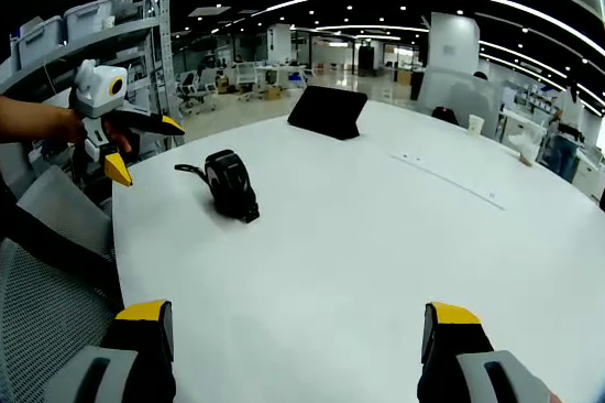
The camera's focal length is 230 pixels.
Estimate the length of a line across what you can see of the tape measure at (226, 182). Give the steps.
Physical size ≈ 11.2 cm
Endpoints: (204, 160), (259, 213)
Apparent size = √((259 - 204)² + (213 - 160)²) = 76 px
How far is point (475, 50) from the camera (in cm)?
302.3
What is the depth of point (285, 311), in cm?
20.8
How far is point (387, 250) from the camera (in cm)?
27.3
